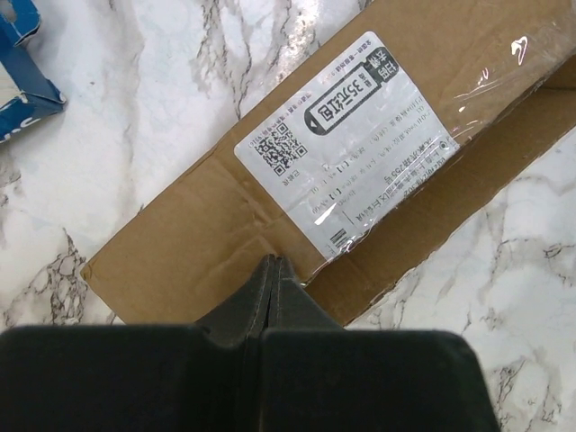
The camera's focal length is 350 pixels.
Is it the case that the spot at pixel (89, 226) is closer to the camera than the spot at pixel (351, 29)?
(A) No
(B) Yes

(A)

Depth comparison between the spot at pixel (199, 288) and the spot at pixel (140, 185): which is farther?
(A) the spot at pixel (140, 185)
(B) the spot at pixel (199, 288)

(A)

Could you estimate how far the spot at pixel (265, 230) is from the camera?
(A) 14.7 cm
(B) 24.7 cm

(A)

